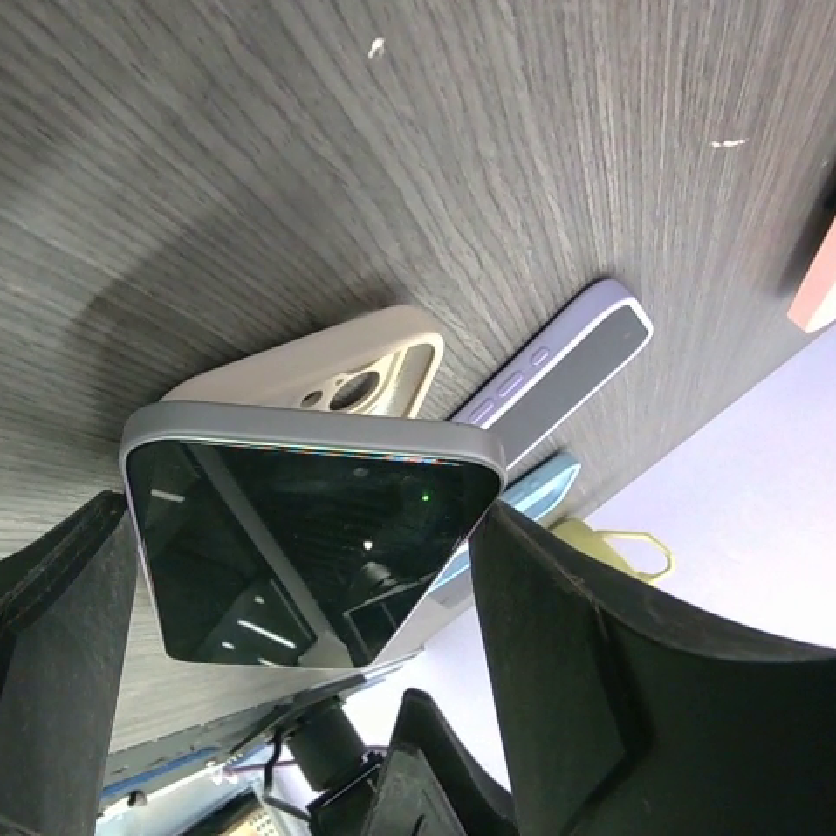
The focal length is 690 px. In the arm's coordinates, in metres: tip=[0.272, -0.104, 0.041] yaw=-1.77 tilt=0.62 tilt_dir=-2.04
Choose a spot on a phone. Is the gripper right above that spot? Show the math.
Phone: at (302, 540)
Where the gripper would land: (305, 504)
Error right in the image ≈ -0.005 m
Error up in the image ≈ 0.002 m
Image right, in the arm's axes = (cos(yaw), sin(yaw)) = (cos(-1.77), sin(-1.77)) = (-0.198, -0.980)
Image up, in the arm's axes = (-sin(yaw), cos(yaw)) = (0.980, -0.198)
Move = error right · image right + error up · image up = -0.005 · (-0.198, -0.980) + 0.002 · (0.980, -0.198) = (0.003, 0.005) m
Target = tip + move = (0.272, -0.104) + (0.003, 0.005) = (0.275, -0.099) m
Length of the move = √(0.003² + 0.005²) = 0.006 m
Lined up (within 0.02 m)? 0.006 < 0.02, so yes
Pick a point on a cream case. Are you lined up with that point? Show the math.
Cream case: at (363, 367)
Where the gripper would land: (305, 504)
Error right in the image ≈ 0.030 m
Error up in the image ≈ 0.003 m
Image right, in the arm's axes = (cos(yaw), sin(yaw)) = (cos(-1.77), sin(-1.77)) = (-0.198, -0.980)
Image up, in the arm's axes = (-sin(yaw), cos(yaw)) = (0.980, -0.198)
Move = error right · image right + error up · image up = 0.030 · (-0.198, -0.980) + 0.003 · (0.980, -0.198) = (-0.003, -0.030) m
Target = tip + move = (0.272, -0.104) + (-0.003, -0.030) = (0.269, -0.134) m
Length of the move = √((-0.003)² + (-0.030)²) = 0.030 m
Lined up (within 0.02 m)? 0.030 ≥ 0.02, so no
